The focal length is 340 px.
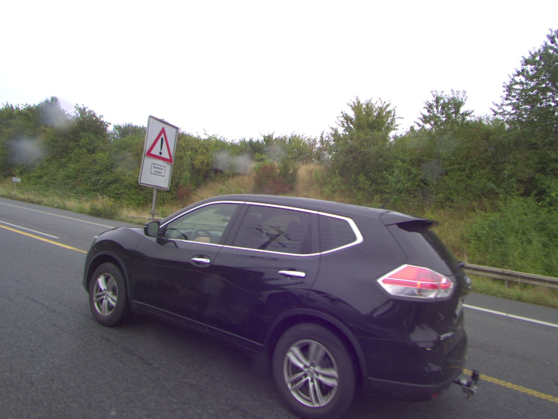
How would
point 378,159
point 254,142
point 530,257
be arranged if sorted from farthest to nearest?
point 254,142, point 378,159, point 530,257

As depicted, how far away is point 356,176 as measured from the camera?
21.9m

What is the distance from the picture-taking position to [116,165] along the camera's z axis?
30.8m

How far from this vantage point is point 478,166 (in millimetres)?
18999

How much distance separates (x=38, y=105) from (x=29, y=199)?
2893cm

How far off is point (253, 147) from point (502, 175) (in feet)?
70.0

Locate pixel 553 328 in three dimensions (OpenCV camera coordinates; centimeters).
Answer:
(554, 230, 657)

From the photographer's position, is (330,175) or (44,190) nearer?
(330,175)

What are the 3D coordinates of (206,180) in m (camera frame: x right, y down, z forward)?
(-5.99, -2.29, 29.27)

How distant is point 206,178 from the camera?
30.2m

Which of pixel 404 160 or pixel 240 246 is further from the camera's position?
pixel 404 160

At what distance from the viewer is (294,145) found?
30289 millimetres

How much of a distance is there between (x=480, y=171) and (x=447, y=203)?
4.04 m

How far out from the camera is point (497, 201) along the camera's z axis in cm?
1645

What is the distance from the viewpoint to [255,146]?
32725 mm

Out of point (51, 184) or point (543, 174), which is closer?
point (543, 174)

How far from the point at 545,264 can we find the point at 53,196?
31571 millimetres

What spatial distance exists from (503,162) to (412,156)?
522cm

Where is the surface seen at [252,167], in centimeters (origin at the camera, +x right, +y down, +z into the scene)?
(-199, -312, 2689)

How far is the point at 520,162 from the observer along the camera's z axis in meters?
16.2

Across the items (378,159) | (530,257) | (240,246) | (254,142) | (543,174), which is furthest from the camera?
(254,142)

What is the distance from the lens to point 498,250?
40.1ft

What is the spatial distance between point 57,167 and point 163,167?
3323 cm
